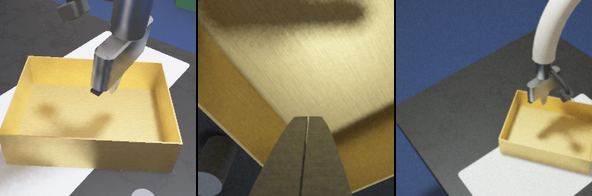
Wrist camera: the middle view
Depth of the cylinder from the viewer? 9.2 in
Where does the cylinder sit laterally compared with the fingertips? left by 3.9 in
